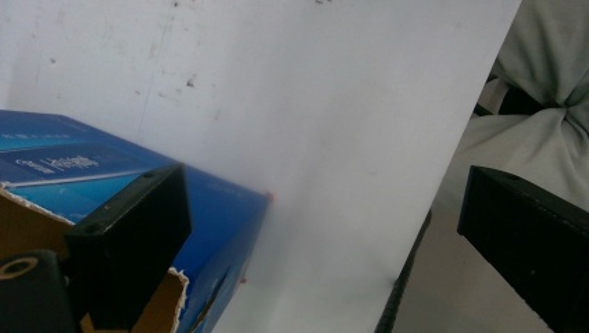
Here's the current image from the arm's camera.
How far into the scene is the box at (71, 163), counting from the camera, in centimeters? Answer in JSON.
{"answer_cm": 20.5}
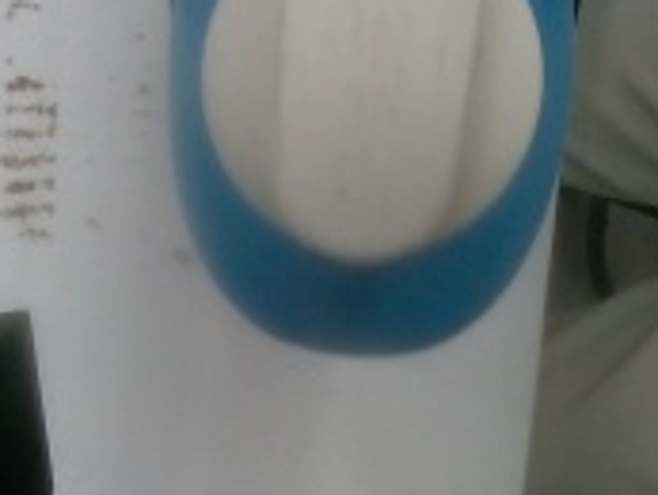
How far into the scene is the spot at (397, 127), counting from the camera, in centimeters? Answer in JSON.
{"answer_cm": 7.3}
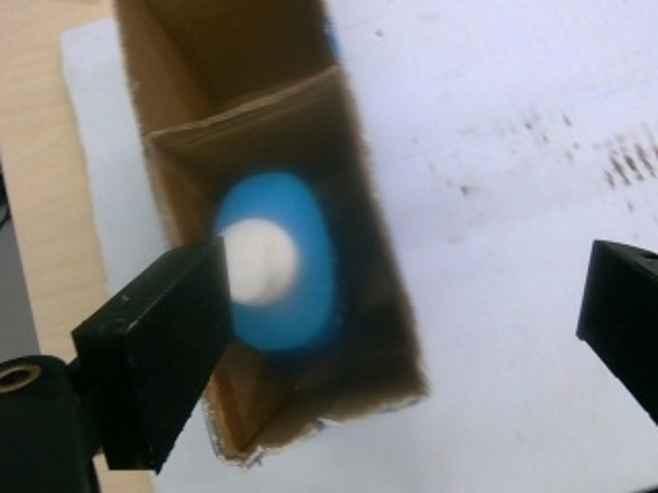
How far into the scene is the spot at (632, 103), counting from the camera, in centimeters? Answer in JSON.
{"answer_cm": 34.6}
